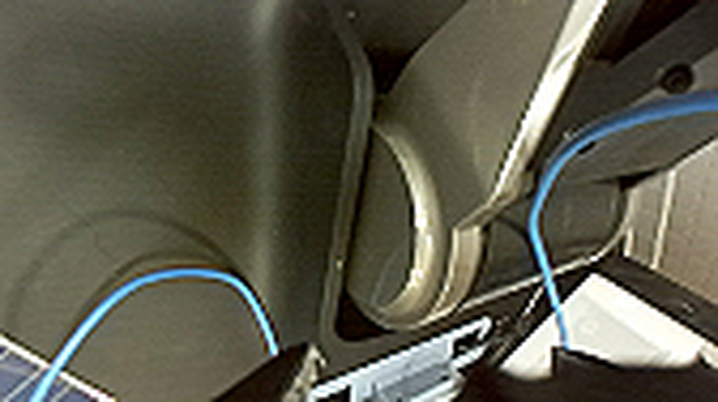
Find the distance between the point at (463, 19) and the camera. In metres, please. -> Around 0.152 metres
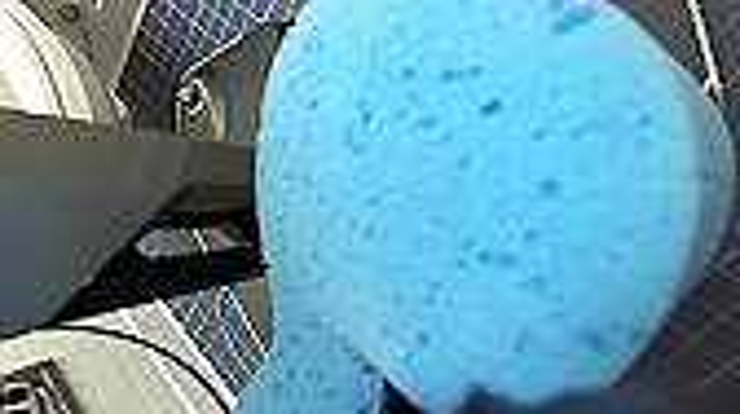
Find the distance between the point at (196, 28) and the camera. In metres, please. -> Around 0.974 metres
